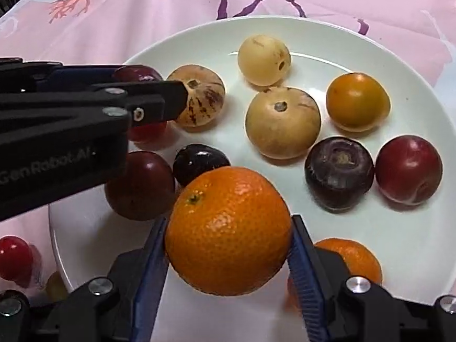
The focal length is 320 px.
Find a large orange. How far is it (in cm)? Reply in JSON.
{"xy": [230, 231], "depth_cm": 9.9}
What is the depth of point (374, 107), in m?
0.184
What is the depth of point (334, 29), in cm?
22.9
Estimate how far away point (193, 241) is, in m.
0.101
